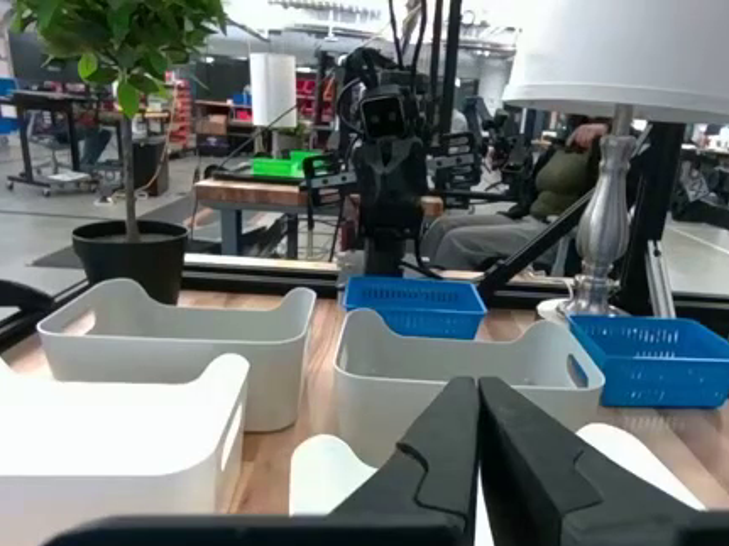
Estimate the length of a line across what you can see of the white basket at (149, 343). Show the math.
Physical span: about 18.8 cm
Edges: (45, 348), (303, 361)
Apparent span = sqrt((303 - 45)^2 + (361 - 348)^2) = 258 px
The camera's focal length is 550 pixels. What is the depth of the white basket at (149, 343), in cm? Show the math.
Distance from the camera = focal length * physical span / apparent span = 550 * 18.8 / 258 = 40.1 cm
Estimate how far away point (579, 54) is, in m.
0.501
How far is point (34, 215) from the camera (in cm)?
439.5
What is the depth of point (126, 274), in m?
0.587
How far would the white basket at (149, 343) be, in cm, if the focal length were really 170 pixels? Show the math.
Distance from the camera = focal length * physical span / apparent span = 170 * 18.8 / 258 = 12.4 cm
